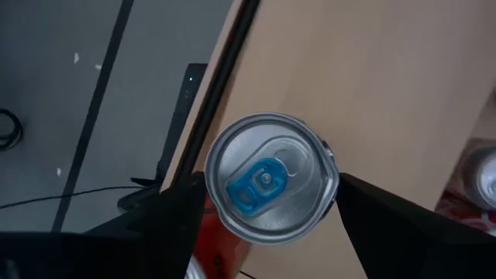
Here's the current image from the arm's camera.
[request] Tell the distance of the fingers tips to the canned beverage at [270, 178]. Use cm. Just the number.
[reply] 0.9
